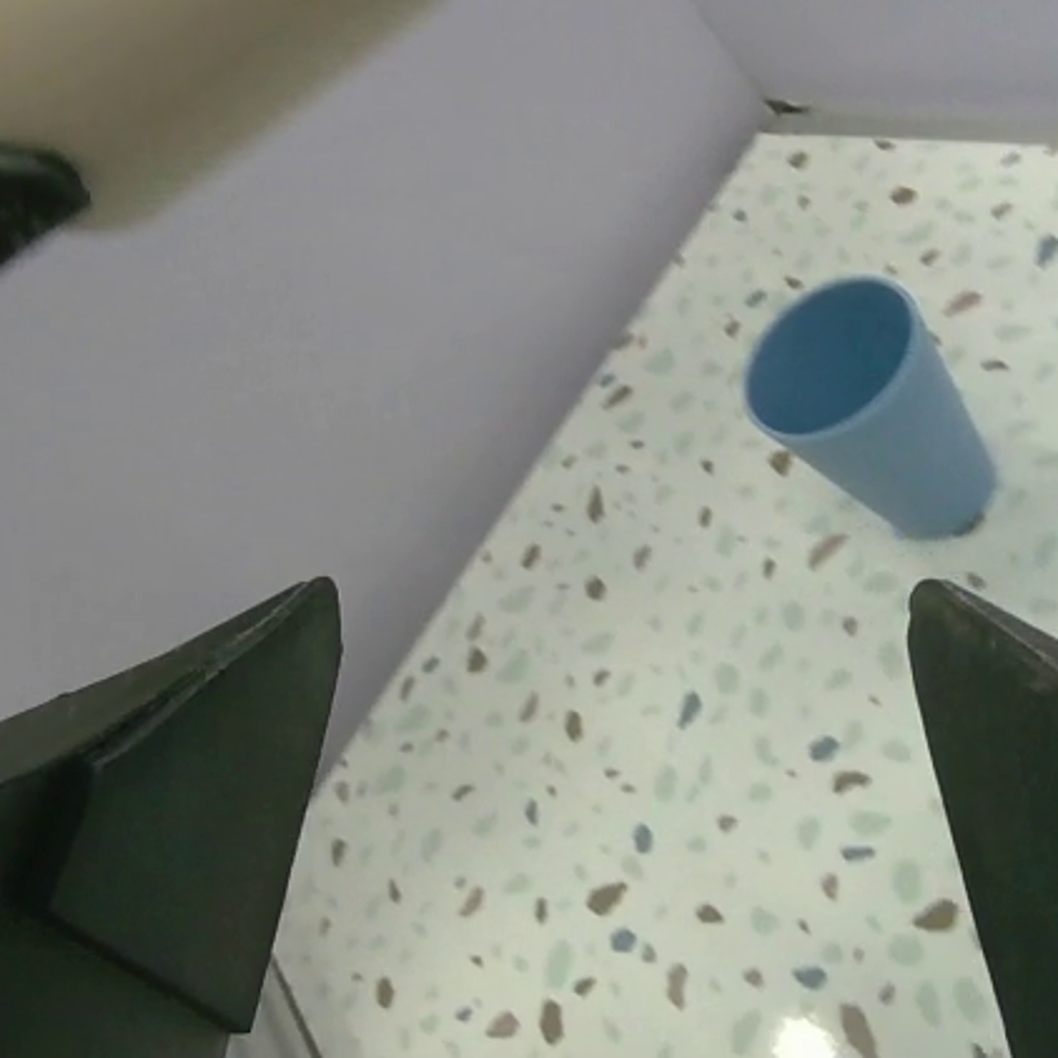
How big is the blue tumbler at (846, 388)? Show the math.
Physical size: about 13.8 cm
Endpoints: (802, 299), (922, 539)
Apparent size = sqrt((922 - 802)^2 + (539 - 299)^2) = 268 px
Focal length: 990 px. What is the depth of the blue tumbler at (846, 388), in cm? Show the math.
Distance = focal length * physical size / apparent size = 990 * 13.8 / 268 = 51.0 cm
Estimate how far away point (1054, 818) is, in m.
0.10
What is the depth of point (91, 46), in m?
0.19
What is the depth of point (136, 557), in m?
0.64
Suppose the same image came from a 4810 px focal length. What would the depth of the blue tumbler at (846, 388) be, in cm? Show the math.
Distance = focal length * physical size / apparent size = 4810 * 13.8 / 268 = 247.7 cm
